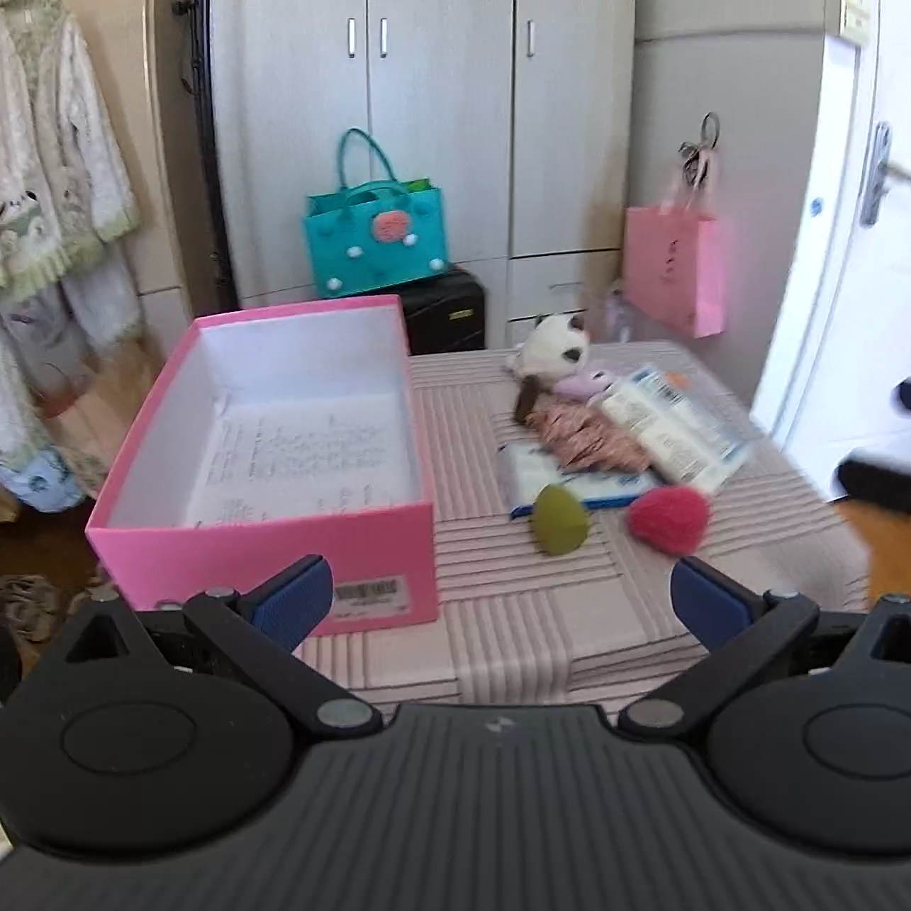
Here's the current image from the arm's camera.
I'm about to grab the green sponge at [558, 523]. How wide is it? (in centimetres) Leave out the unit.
4.6
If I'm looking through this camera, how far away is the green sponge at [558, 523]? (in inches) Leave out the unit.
14.5
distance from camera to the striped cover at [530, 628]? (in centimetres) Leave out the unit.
32.9
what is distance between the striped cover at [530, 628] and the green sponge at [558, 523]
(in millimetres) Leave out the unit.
78
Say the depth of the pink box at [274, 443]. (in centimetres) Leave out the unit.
46.8
